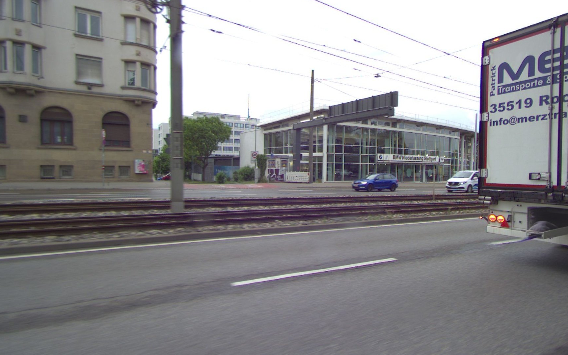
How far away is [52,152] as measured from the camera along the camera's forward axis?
2300 cm

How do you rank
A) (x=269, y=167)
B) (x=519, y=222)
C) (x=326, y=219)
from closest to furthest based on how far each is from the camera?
(x=519, y=222) < (x=326, y=219) < (x=269, y=167)

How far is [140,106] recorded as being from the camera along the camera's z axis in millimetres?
25535

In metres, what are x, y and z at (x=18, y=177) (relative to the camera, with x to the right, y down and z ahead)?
(-17.52, 0.03, 22.14)

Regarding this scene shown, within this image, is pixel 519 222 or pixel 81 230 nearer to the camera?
pixel 519 222

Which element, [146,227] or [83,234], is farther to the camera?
[146,227]

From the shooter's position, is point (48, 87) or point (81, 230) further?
point (48, 87)

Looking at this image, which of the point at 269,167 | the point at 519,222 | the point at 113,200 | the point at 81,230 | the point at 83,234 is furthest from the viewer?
the point at 269,167

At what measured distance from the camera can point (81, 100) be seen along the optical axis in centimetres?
2365

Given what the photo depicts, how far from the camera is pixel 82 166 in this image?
2389 cm

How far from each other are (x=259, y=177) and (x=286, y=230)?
2432cm

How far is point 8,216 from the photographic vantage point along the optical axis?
8685 millimetres

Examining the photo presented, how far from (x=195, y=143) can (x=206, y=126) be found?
35.5 ft

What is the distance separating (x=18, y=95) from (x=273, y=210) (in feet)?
70.0

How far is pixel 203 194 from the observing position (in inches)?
667

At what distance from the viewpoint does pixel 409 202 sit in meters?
13.9

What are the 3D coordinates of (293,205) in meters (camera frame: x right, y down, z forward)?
(0.35, 0.96, 11.64)

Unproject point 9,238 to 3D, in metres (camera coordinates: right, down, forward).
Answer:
(-5.13, 1.11, 6.28)

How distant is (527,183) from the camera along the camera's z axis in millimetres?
4815

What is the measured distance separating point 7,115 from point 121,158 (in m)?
7.02

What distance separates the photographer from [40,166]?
2300 cm

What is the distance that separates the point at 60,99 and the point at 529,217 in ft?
88.9

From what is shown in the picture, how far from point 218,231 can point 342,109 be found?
69.9 ft
